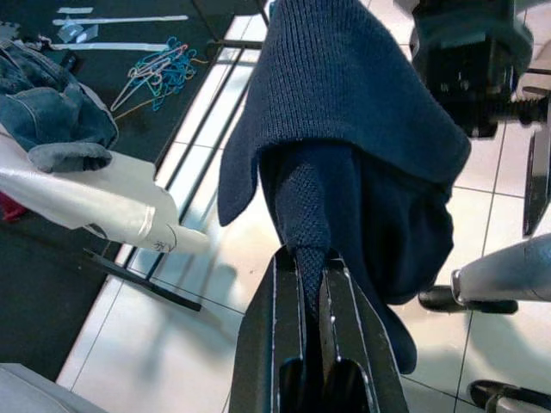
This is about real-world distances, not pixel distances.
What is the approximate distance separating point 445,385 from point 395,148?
94.9 centimetres

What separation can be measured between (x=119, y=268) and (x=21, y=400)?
1.277 ft

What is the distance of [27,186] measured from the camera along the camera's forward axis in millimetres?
638

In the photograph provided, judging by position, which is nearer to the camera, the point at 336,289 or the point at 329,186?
the point at 336,289

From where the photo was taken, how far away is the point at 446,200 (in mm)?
168

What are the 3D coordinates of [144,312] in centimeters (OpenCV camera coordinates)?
(-45.9, 37.0, 120.0)

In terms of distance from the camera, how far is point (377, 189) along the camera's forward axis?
0.442 feet

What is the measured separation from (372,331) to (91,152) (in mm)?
755

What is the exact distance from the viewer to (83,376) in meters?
1.172

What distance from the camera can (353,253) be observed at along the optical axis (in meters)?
0.118

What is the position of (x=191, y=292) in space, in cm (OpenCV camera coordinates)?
(-28.8, 29.2, 117.8)

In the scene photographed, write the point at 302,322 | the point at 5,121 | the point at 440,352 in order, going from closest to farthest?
the point at 302,322
the point at 5,121
the point at 440,352

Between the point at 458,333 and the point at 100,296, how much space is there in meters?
1.192

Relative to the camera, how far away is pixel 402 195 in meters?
0.146

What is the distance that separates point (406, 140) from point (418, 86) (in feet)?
0.067

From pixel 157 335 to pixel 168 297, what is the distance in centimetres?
18.4

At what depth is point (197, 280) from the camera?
1190 millimetres

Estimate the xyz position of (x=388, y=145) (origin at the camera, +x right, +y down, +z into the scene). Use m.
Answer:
(0.041, -0.022, 0.127)

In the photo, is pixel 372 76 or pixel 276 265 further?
pixel 372 76

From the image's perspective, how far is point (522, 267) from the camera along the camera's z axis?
46.6 cm

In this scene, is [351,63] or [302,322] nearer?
[302,322]

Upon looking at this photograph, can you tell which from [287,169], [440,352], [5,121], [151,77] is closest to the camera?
[287,169]

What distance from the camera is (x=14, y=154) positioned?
0.629 meters
